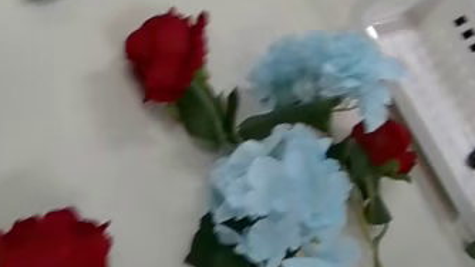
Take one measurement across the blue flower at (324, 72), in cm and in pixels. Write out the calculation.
True span ≈ 12.8 cm
Edges: (262, 57), (388, 88)
Span in pixels = √((388 − 262)² + (88 − 57)²) = 130 px
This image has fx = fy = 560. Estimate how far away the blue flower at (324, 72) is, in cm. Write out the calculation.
Distance from the camera = focal length × true span ÷ span in pixels = 560 × 12.8 ÷ 130 = 55.1 cm
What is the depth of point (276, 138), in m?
0.464
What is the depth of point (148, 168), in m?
0.467
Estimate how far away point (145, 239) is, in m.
0.434
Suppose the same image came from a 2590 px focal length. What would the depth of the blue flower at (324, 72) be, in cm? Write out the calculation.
Distance from the camera = focal length × true span ÷ span in pixels = 2590 × 12.8 ÷ 130 = 255.0 cm
